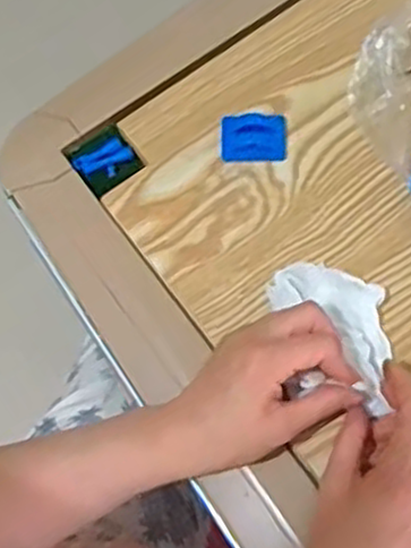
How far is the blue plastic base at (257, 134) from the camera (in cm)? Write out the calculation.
Edges: (220, 137), (287, 137)
Actual size ≈ 4.6 cm
Size in the image = 287 - 220 = 67 px
Focal length ≈ 810 px
Distance = focal length × actual size / size in the image = 810 × 4.6 / 67 = 55.6 cm
